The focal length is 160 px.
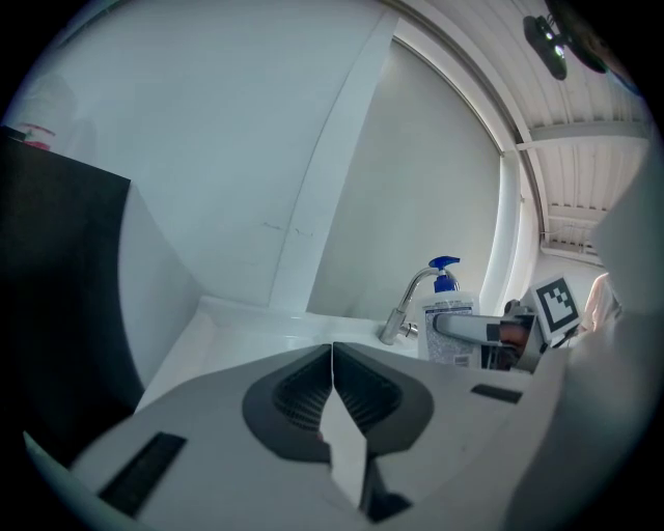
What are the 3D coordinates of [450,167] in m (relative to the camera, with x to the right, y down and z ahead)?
(0.689, -0.578, 0.696)

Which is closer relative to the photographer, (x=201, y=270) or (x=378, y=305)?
(x=201, y=270)

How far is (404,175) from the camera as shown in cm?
59.4

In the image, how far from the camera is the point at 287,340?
0.32m

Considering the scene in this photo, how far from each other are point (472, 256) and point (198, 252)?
4.762 ft

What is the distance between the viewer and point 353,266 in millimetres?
583

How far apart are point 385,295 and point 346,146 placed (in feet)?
1.89

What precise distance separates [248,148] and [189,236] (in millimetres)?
234

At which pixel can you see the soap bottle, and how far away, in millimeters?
(435,309), 180 millimeters

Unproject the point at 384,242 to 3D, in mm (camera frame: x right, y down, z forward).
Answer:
(209, -97, 614)

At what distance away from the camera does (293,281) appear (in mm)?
360

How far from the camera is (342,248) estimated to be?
0.56 meters

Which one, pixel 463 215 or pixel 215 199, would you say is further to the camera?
pixel 463 215

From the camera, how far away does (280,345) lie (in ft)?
0.98

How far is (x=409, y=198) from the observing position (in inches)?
24.47

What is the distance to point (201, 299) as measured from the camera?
0.29 meters

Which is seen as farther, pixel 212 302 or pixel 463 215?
pixel 463 215

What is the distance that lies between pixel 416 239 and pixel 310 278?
0.56 m
